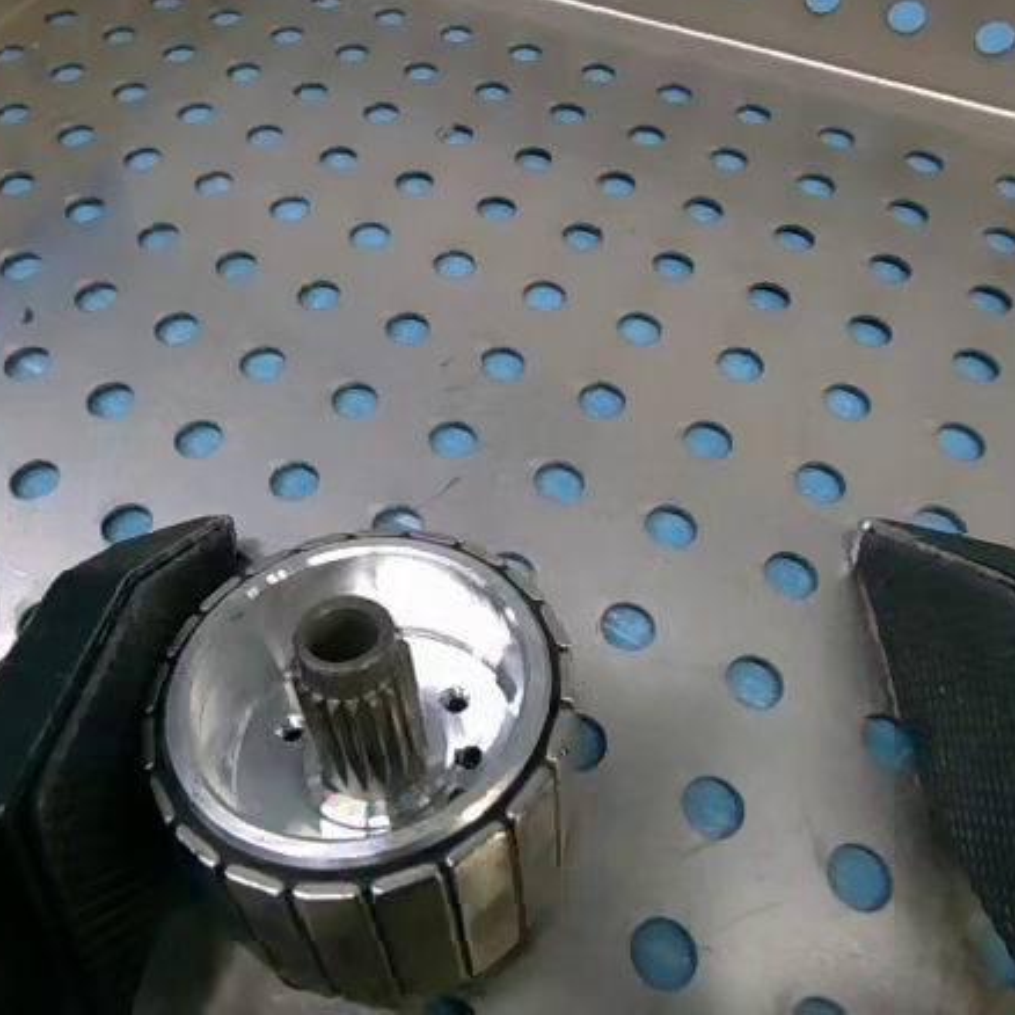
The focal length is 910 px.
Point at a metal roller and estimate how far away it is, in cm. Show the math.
Position in the image: (369, 779)
Edge pixels: (151, 768), (561, 768)
Apparent size = 561 - 151 = 410 px
True size ≈ 3.3 cm
Distance = focal length · true size / apparent size = 910 · 3.3 / 410 = 7.3 cm
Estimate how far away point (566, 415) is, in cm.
12.2
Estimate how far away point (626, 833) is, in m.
0.09
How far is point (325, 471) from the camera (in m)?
0.12
